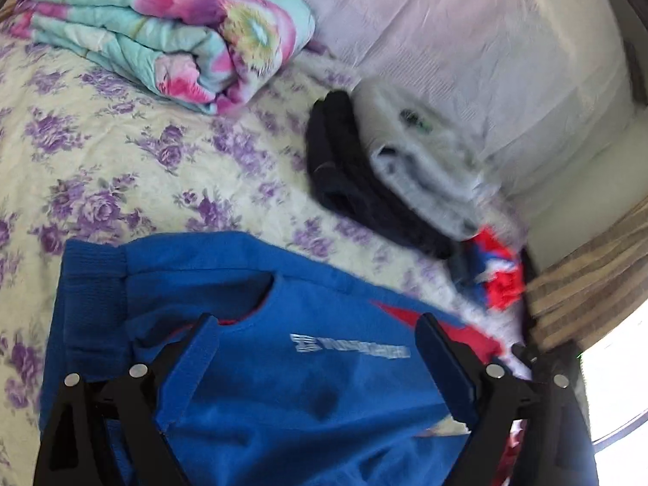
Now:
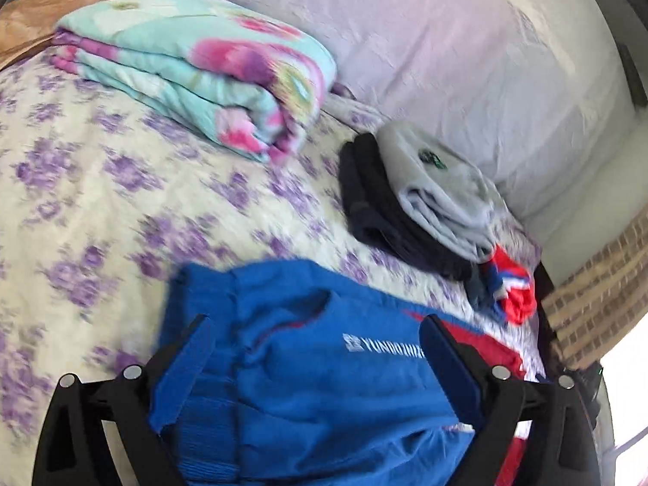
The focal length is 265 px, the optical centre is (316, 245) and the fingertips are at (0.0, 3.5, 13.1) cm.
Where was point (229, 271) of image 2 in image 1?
[123, 247]
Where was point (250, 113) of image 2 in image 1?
[196, 59]
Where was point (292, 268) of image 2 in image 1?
[215, 241]
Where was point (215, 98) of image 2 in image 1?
[158, 45]
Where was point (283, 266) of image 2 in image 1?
[202, 238]
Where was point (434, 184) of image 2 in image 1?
[414, 147]
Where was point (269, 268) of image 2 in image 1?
[182, 240]
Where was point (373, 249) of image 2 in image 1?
[341, 218]
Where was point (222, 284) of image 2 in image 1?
[111, 264]
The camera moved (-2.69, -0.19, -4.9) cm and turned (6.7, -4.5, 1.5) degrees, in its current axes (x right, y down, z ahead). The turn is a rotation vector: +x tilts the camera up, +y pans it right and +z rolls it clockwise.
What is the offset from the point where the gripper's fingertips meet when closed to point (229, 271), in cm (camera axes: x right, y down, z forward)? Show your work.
In image 1: (123, 247)
Lens distortion: too large to triangulate
Depth by eye: about 16.1 cm
Right of the camera: about -5.5 cm
Down from the camera: about 1.7 cm
From the fingertips = (right, down, depth) - fingertips = (-5.5, 1.7, 16.1) - (0.0, 3.5, 13.1) = (-5.5, -1.8, 3.0) cm
Between the fingers? no
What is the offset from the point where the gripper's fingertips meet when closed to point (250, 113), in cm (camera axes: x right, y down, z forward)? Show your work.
In image 1: (196, 59)
Lens distortion: too large to triangulate
Depth by eye: about 24.6 cm
Right of the camera: about -6.8 cm
Down from the camera: about -13.7 cm
From the fingertips = (right, down, depth) - fingertips = (-6.8, -13.7, 24.6) - (0.0, 3.5, 13.1) = (-6.8, -17.2, 11.5) cm
Between the fingers? no
